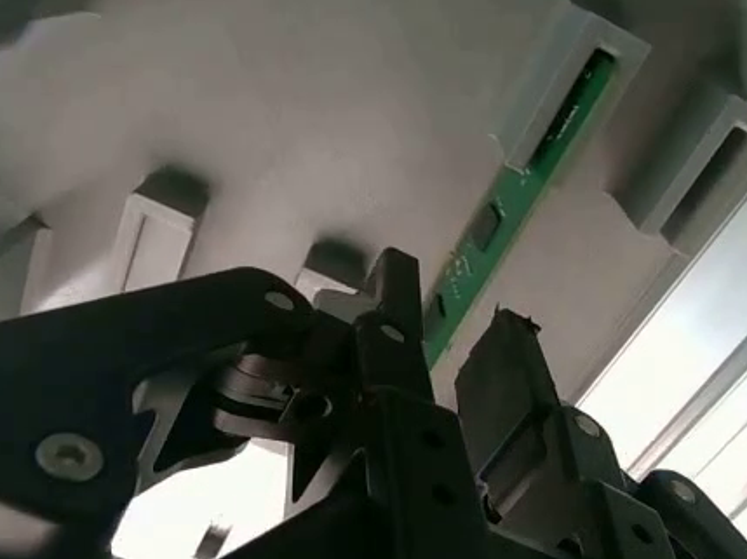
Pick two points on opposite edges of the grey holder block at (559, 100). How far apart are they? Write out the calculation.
Physical span ≈ 3.5 cm
Edge pixels: (518, 169), (608, 20)
Apparent span = √((608 − 518)² + (169 − 20)²) = 174 px
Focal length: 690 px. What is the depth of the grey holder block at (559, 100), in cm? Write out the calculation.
Distance = focal length × physical span / apparent span = 690 × 3.5 / 174 = 13.9 cm
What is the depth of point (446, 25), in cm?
16.0
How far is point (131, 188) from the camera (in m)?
0.183
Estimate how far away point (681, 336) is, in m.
0.210
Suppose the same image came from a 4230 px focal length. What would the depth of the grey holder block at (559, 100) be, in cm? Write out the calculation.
Distance = focal length × physical span / apparent span = 4230 × 3.5 / 174 = 85.1 cm
